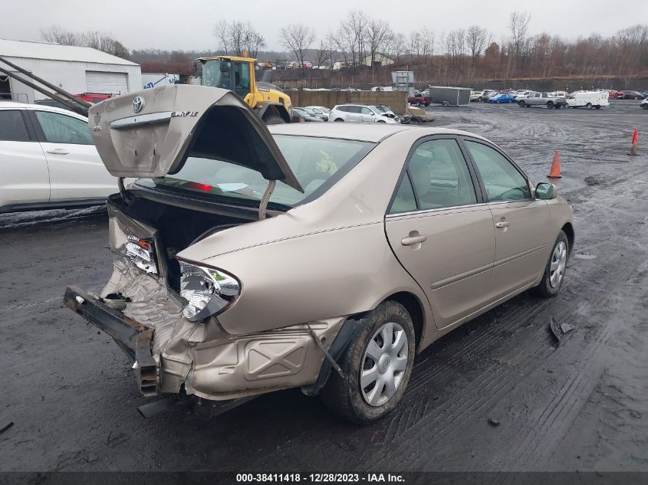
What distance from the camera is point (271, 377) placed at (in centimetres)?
247

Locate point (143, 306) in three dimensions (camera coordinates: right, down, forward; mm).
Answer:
(-1028, 363, 3012)

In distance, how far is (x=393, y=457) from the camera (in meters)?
2.73

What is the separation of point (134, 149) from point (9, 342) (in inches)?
83.3

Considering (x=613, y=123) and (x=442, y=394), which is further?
(x=613, y=123)

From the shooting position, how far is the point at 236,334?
2.38 m

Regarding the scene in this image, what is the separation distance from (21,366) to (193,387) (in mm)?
1858

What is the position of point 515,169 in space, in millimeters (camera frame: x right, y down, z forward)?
(1609, -611, 4430)

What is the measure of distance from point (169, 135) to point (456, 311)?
2132mm

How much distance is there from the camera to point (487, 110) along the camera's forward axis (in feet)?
172

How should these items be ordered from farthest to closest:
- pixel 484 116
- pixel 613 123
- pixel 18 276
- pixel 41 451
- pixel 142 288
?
pixel 484 116, pixel 613 123, pixel 18 276, pixel 142 288, pixel 41 451

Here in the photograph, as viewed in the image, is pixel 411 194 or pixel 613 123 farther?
pixel 613 123

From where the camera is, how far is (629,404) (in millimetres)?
3279

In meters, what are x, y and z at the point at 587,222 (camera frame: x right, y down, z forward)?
(4.21, -0.32, 8.42)

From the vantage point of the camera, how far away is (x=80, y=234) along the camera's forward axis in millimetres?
6977

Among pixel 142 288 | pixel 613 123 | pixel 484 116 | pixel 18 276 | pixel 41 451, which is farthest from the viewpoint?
pixel 484 116

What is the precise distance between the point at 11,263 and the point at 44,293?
4.08 feet

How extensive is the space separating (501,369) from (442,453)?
3.58 feet

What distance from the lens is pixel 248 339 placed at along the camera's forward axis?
2.43 meters

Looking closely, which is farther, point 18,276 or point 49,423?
point 18,276

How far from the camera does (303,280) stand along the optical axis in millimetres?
2486

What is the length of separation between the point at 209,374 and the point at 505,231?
249cm

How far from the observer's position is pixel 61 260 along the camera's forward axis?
5.84 meters
